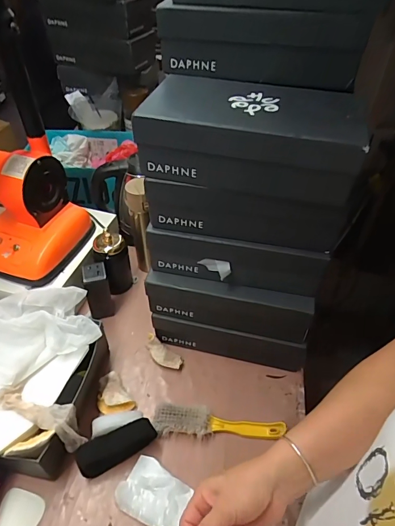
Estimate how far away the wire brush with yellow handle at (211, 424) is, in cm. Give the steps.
Endpoints: (152, 420), (287, 426)
Real size ~ 23.9 cm
Apparent size = sqrt((287 - 152)**2 + (426 - 420)**2) = 135 px
Focal length ~ 370 px
Depth = focal length * real size / apparent size = 370 * 23.9 / 135 = 65.5 cm
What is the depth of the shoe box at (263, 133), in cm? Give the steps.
Endpoints: (131, 119), (366, 156)
Real size ~ 34.6 cm
Apparent size = sqrt((366 - 131)**2 + (156 - 119)**2) = 238 px
Depth = focal length * real size / apparent size = 370 * 34.6 / 238 = 53.8 cm
